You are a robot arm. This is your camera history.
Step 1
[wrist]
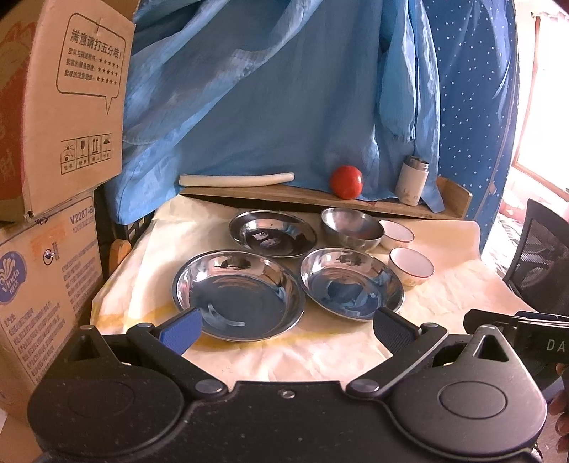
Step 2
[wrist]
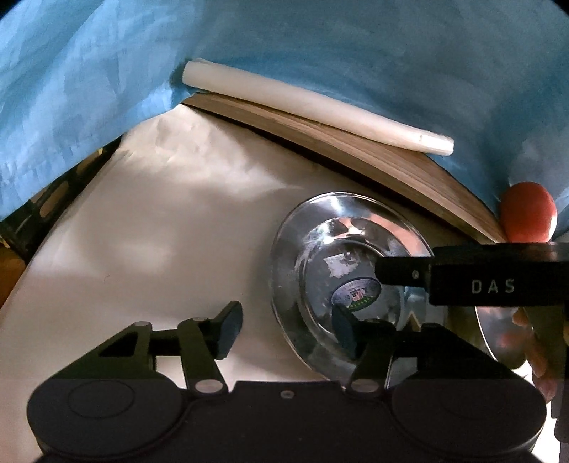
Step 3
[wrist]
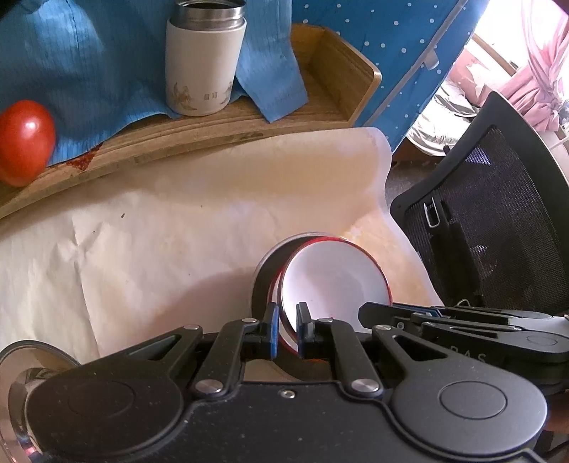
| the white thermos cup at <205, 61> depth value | 16.5 cm |
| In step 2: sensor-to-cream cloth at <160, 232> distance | 18.1 cm |
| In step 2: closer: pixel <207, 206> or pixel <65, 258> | Pixel <65, 258> |
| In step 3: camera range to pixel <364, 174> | 29.0 cm |
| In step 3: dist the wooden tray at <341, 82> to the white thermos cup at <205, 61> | 16.6 cm |
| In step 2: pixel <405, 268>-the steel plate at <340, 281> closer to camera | Pixel <405, 268> |
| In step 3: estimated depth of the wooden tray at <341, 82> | 26.2 cm |
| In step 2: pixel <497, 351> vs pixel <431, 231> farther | Pixel <431, 231> |
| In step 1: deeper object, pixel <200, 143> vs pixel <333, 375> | Pixel <200, 143> |
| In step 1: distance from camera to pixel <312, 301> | 36.8 cm |
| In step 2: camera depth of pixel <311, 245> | 20.4 cm |
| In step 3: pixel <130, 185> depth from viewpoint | 23.3 cm |
